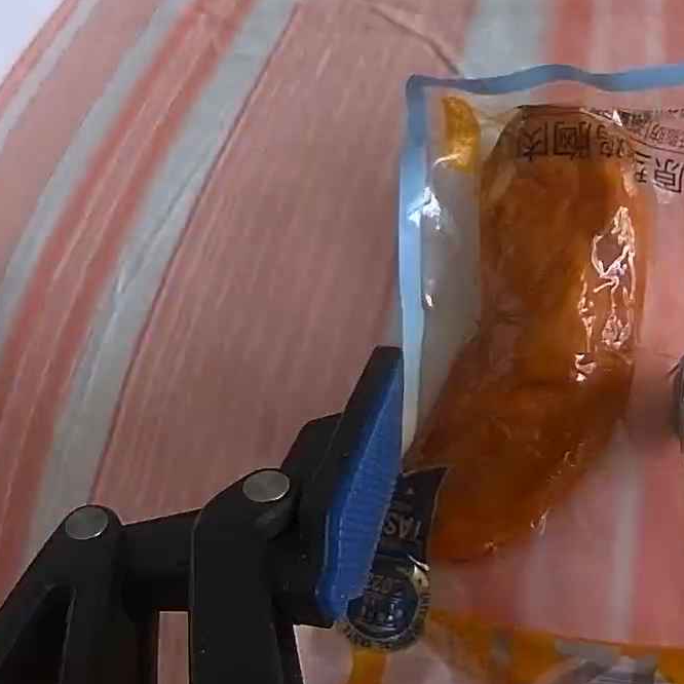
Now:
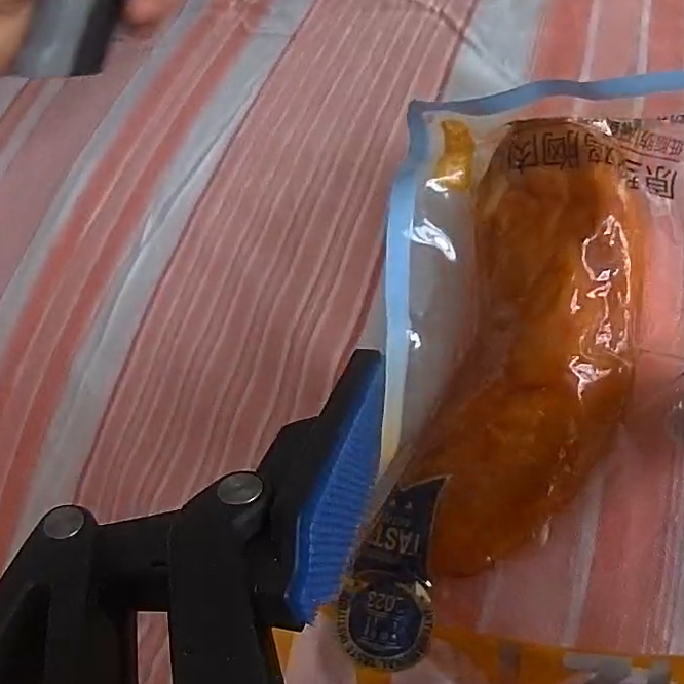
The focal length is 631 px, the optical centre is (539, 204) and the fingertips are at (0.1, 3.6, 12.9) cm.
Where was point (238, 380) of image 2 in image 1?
[251, 381]
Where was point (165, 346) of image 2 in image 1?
[168, 361]
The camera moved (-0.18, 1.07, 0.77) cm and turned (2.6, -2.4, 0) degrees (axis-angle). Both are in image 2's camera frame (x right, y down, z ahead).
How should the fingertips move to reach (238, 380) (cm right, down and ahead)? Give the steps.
Same point in image 1: (251, 381)
Lens distortion: too large to triangulate
Depth by eye ≈ 14.5 cm
Right of the camera ≈ -7.8 cm
Down from the camera ≈ 4.5 cm
From the fingertips = (right, down, depth) - fingertips = (-7.8, 4.5, 14.5) - (0.1, 3.6, 12.9) = (-7.9, 0.9, 1.6) cm
Between the fingers? no
